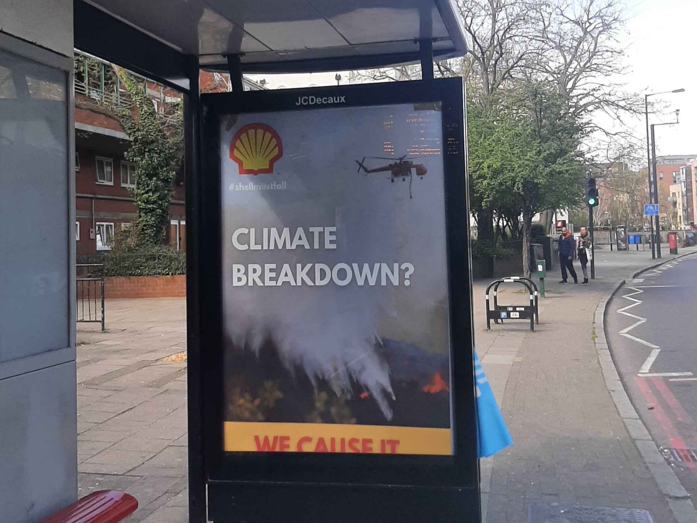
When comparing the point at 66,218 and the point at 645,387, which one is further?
the point at 645,387

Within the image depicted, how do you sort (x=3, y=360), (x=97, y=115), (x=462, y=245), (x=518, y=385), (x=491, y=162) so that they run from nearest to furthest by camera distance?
(x=3, y=360) < (x=462, y=245) < (x=518, y=385) < (x=491, y=162) < (x=97, y=115)

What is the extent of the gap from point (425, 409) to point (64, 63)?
7.46 ft

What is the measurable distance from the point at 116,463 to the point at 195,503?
1.96 metres

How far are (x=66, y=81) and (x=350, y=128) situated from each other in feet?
4.66

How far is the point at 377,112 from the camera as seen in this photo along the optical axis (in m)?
3.49

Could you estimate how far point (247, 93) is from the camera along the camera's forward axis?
3.60 m

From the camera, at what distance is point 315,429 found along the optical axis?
3.55 meters

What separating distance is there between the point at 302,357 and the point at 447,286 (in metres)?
0.84

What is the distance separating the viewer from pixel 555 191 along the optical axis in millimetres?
20844

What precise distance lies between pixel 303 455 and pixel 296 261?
1.01 metres

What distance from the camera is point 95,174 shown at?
90.2 ft

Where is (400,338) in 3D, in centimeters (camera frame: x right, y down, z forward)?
(27, 39, 349)

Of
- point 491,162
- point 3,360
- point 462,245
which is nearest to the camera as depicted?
point 3,360

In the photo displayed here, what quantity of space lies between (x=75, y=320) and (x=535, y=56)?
1040 inches

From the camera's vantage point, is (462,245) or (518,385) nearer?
(462,245)

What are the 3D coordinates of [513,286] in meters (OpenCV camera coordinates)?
(5.64, 0.86, 23.28)

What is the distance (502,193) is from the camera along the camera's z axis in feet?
73.2

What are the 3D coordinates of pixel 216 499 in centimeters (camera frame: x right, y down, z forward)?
(-71, 127, 365)

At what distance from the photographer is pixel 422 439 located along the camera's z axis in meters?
3.46

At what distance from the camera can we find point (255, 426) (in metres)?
3.62

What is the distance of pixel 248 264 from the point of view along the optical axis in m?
3.63
